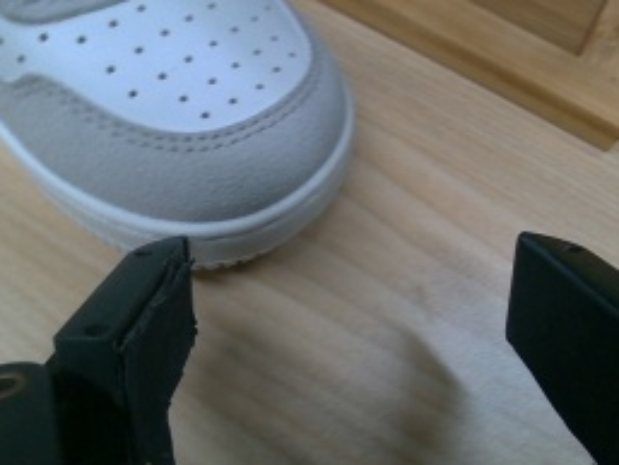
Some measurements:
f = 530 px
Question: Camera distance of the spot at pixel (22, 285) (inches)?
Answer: Approximately 4.5 in

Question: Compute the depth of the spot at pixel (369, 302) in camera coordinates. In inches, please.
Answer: Approximately 4.8 in

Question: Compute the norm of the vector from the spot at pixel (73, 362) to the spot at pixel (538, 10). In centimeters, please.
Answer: Approximately 17.8 cm

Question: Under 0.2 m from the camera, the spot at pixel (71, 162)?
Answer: Yes

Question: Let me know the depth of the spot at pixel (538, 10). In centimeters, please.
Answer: Approximately 17.4 cm

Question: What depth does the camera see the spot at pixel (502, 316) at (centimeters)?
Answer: Approximately 12.6 cm

